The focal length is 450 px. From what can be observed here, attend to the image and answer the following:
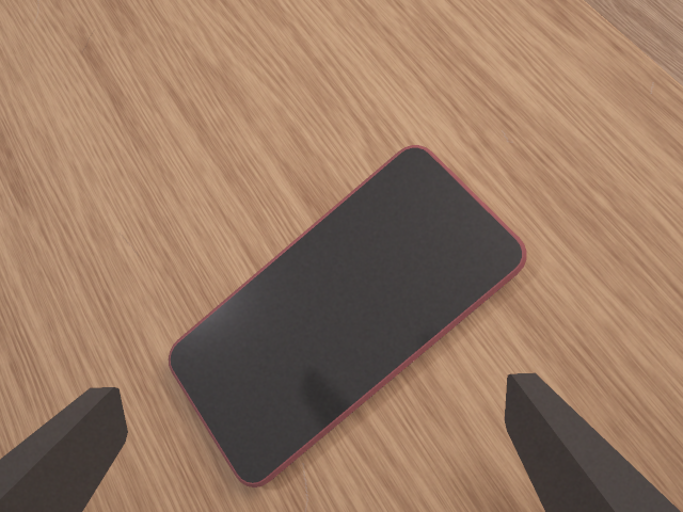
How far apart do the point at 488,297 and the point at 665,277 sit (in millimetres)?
64

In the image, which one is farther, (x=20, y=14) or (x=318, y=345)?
(x=20, y=14)

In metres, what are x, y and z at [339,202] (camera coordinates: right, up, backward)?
(-0.001, 0.023, -0.191)

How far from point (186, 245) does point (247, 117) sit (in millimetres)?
68

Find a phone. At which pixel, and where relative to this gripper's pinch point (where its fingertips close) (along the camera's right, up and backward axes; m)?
(343, 312), offset (0.007, 0.012, -0.075)

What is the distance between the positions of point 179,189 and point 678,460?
0.227 metres

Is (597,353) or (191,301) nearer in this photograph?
(597,353)

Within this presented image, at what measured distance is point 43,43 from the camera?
0.850 ft

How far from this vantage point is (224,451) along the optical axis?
0.582 feet

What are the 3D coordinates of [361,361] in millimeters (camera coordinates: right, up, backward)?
(8, -40, -174)

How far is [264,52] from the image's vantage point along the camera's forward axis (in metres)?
0.225

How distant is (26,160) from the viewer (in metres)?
0.243

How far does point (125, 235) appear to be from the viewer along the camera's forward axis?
21.9 centimetres

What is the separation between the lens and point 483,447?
0.166 meters

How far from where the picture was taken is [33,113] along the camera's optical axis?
9.80 inches

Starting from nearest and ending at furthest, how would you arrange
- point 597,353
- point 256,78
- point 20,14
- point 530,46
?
point 597,353 < point 530,46 < point 256,78 < point 20,14

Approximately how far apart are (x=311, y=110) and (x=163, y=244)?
0.094m

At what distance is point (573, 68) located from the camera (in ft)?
0.621
